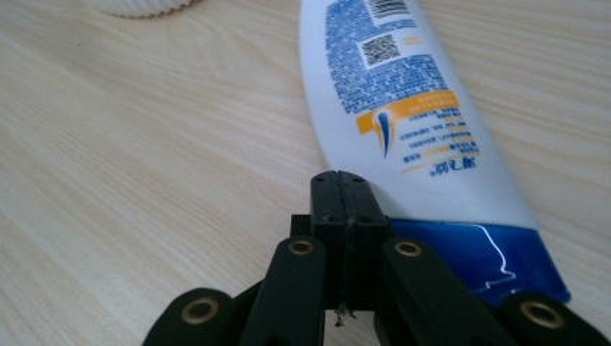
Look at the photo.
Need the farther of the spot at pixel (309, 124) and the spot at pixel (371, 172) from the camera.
spot at pixel (309, 124)
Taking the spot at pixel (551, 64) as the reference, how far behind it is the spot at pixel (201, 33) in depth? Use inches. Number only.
1.9
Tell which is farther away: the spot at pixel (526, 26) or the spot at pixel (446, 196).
spot at pixel (526, 26)
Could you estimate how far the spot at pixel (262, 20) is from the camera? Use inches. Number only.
7.6
